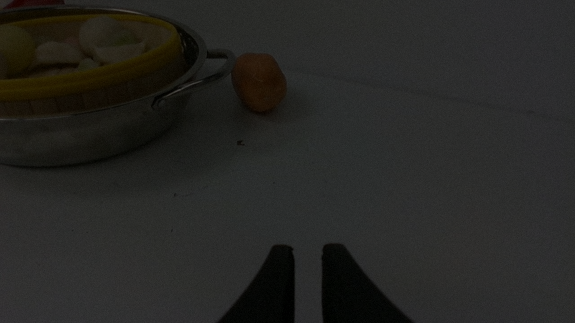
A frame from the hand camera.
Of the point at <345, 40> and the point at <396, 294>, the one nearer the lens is the point at <396, 294>.
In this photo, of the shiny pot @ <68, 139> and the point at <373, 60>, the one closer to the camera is the shiny pot @ <68, 139>.
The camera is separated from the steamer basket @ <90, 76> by 13.3 in.
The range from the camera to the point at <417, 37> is 21.0 in.
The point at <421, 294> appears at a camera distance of 11.7 in.
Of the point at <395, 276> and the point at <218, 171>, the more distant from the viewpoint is the point at <218, 171>.
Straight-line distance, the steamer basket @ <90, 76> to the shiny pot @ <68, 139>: 2.2 in.
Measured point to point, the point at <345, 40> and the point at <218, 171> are 11.3 in apart.
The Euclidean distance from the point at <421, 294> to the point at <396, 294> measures 0.7 in.
